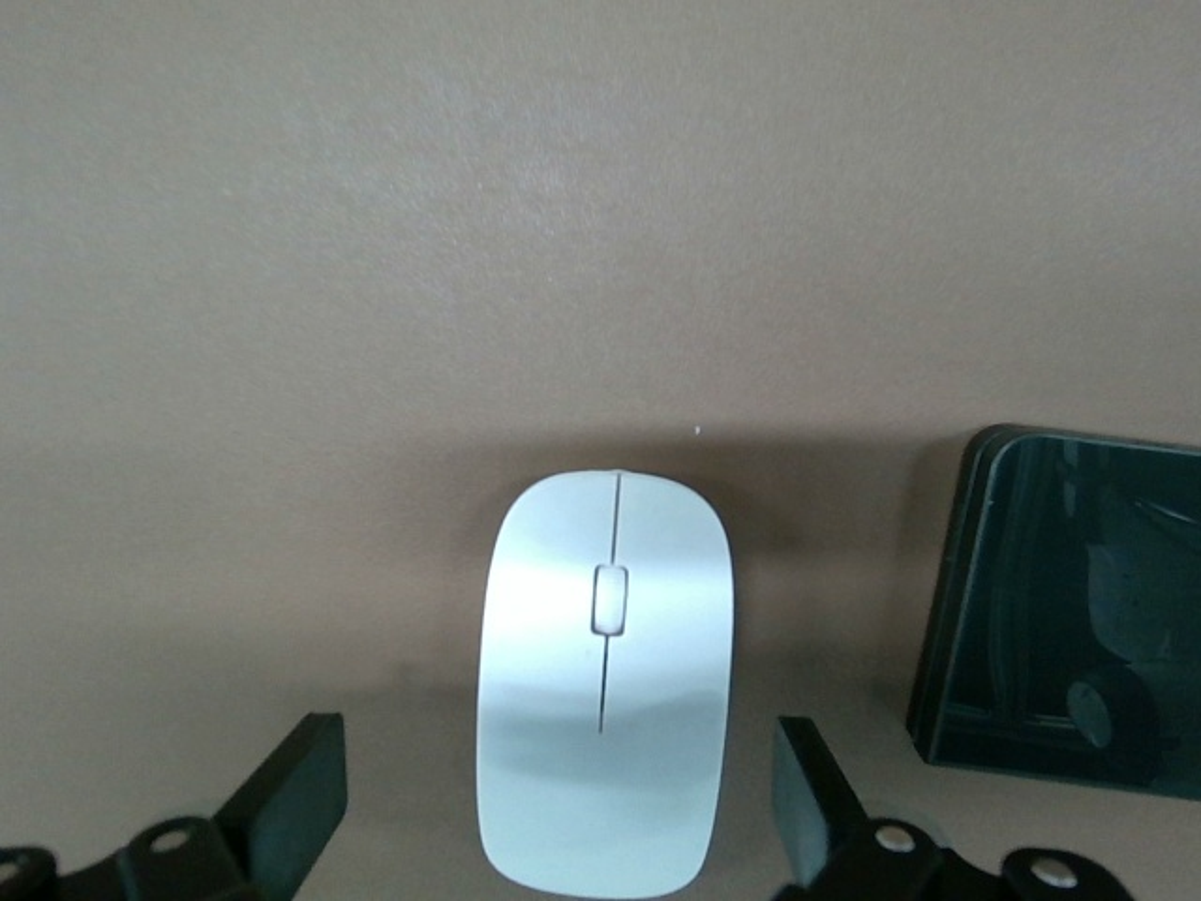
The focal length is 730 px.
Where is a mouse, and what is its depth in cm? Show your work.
Pixel: (607, 642)
Endpoints: (478, 677), (729, 691)
Size in the image = √((729 - 478)² + (691 - 677)²) = 251 px
True size ≈ 5.9 cm
Depth = focal length × true size / size in the image = 730 × 5.9 / 251 = 17.2 cm
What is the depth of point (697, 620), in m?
0.168
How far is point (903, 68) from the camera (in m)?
0.161
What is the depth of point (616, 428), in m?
0.178
